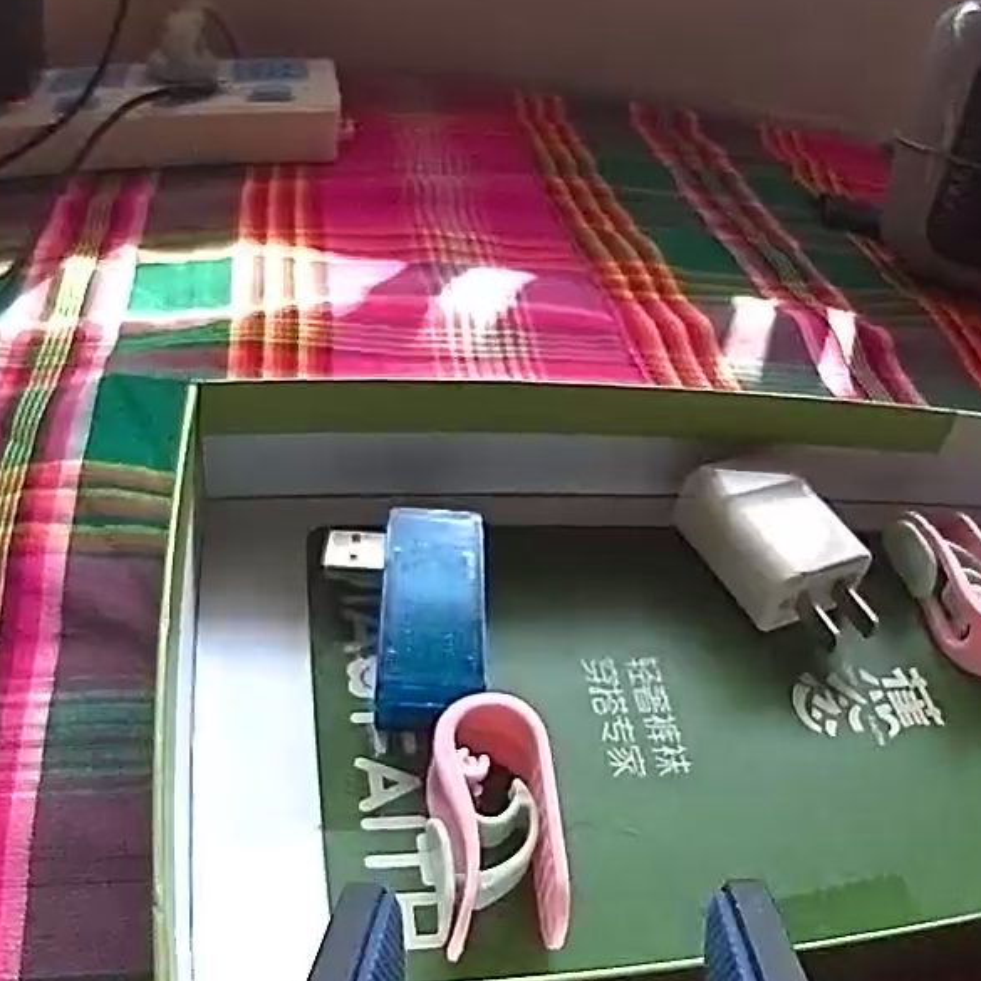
If the white charger must leave the photo by the nearest side, which way does it travel, right or left?
Answer:
Right.
After turning this image 90 degrees to the left, is the white charger in the top or bottom half?
Answer:
Top.
